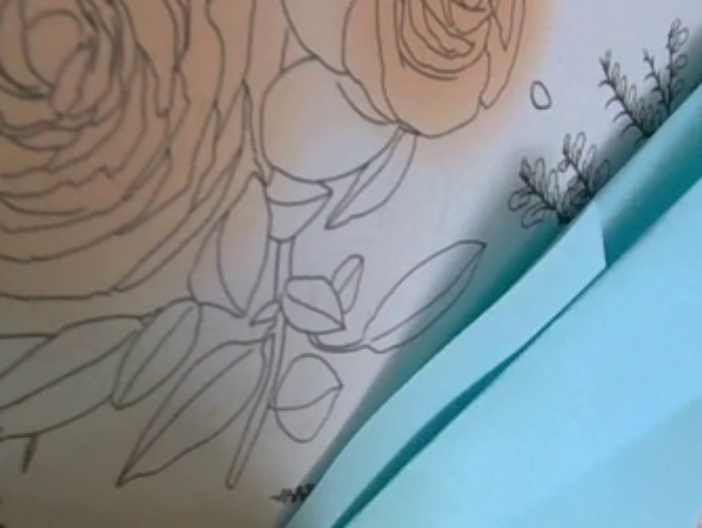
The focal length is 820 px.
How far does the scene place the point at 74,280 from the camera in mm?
62

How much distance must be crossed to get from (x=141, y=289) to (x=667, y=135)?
3.17 inches

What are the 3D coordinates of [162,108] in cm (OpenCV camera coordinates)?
(-1.5, -1.2, 6.5)

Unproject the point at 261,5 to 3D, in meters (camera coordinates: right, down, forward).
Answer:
(-0.007, -0.021, 0.069)

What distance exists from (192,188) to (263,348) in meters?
0.018

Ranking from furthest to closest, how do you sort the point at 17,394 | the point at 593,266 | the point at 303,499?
the point at 593,266
the point at 303,499
the point at 17,394

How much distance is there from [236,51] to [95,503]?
0.131ft

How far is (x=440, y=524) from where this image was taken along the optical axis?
10.4 centimetres

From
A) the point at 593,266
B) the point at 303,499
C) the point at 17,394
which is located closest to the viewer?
the point at 17,394

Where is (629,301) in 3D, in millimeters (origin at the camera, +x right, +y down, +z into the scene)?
(39, 6, 118)

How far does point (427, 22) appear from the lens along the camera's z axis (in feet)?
0.273

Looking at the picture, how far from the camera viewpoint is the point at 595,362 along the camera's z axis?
117mm

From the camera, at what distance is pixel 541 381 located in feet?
0.360

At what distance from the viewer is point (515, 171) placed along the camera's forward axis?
0.327 ft

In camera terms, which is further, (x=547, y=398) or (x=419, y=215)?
(x=547, y=398)

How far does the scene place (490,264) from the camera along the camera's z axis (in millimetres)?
100

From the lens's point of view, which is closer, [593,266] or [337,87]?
[337,87]

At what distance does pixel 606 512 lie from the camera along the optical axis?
0.453 ft

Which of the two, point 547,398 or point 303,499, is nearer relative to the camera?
point 303,499

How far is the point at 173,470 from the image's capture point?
0.073 meters

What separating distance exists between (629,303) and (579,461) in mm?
26

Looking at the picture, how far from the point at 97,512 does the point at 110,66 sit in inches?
1.46
